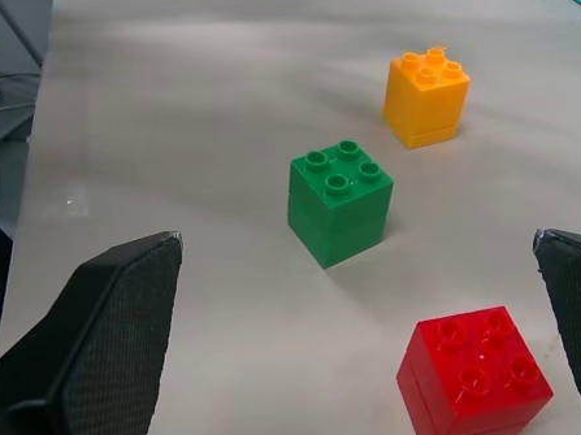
the spot at x=352, y=394 observed depth = 17.1cm.
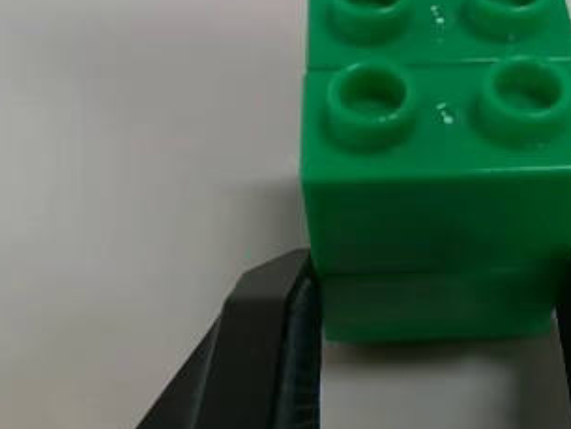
the spot at x=450, y=407 observed depth = 9.6cm.
